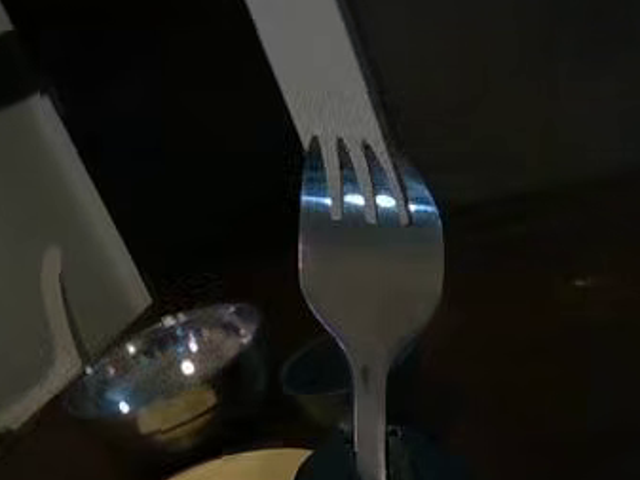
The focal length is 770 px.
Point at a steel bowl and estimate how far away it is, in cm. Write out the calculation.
Position in the image: (209, 391)
Edges: (96, 426), (261, 340)
Size in pixels = sqrt((261 - 96)^2 + (426 - 340)^2) = 186 px
True size ≈ 13.4 cm
Depth = focal length * true size / size in pixels = 770 * 13.4 / 186 = 55.5 cm
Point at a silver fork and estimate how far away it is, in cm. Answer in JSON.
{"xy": [369, 241], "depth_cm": 12.3}
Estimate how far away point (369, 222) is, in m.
0.125
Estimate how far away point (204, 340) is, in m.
0.641
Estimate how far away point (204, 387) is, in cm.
53.0
